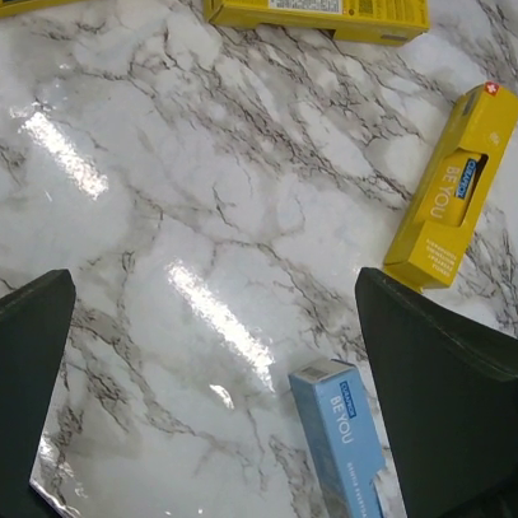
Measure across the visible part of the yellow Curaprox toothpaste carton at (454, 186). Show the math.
Actual span ≈ 4.5 cm
Opposite edges: (424, 173), (484, 199)
Span in the image = sqrt((484 - 424)^2 + (199 - 173)^2) = 65 px
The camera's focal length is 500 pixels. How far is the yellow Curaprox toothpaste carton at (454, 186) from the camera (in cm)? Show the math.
Depth = focal length * actual span / span in the image = 500 * 4.5 / 65 = 34.6 cm
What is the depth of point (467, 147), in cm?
36.1
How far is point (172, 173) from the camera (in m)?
0.327
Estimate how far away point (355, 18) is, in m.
0.345
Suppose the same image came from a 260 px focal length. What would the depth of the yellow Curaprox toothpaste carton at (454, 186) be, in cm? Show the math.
Depth = focal length * actual span / span in the image = 260 * 4.5 / 65 = 18.0 cm
